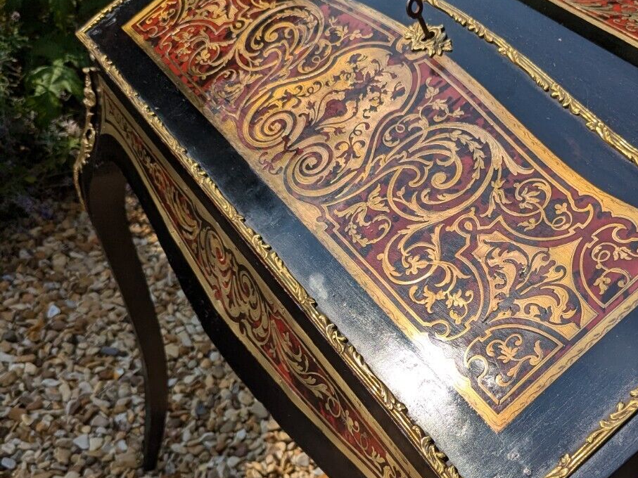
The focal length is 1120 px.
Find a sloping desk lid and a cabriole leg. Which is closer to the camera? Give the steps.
Sloping desk lid: at (435, 202), depth ~ 84.0 cm
Cabriole leg: at (132, 292), depth ~ 133.6 cm
Compare the depths: 84.0 < 133.6
Closer: sloping desk lid
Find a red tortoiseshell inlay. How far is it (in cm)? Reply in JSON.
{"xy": [410, 176], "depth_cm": 86.2}
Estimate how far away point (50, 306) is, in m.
1.75
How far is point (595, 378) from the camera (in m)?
0.72
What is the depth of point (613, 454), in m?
0.69
